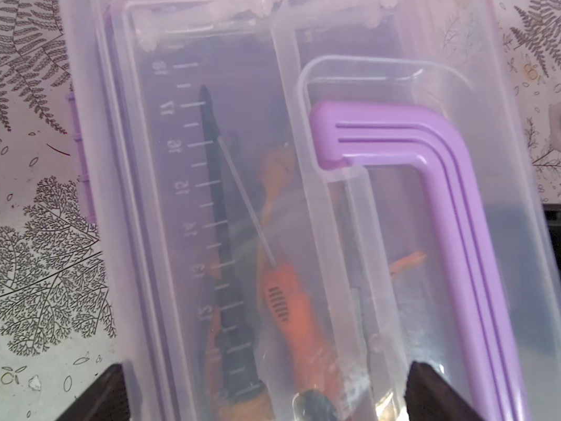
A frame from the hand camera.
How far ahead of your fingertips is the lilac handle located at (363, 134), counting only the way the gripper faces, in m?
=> 0.040 meters.
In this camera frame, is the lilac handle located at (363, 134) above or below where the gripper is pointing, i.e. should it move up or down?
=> Up.
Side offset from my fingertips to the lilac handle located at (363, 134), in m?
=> Right by 0.030 meters.
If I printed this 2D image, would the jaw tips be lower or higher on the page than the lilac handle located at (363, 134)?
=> Lower.
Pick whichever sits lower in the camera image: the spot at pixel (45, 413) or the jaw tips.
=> The spot at pixel (45, 413).
